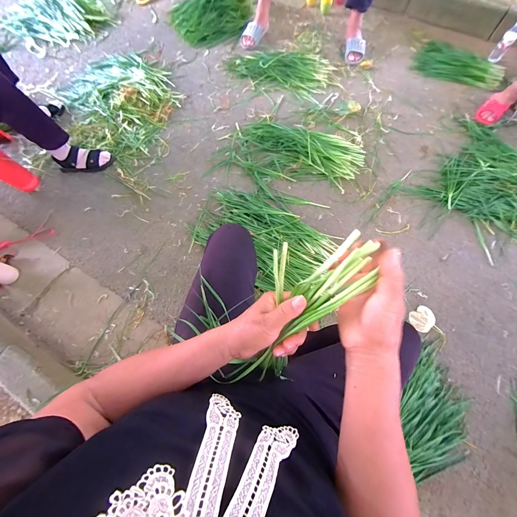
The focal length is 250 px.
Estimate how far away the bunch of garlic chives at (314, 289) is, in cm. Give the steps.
Edges: (219, 383), (370, 240)
Real size ≈ 26.4 cm
Size in pixels = √((370 - 219)² + (383 - 240)²) = 208 px
Depth = focal length · real size / size in pixels = 250 · 26.4 / 208 = 31.7 cm
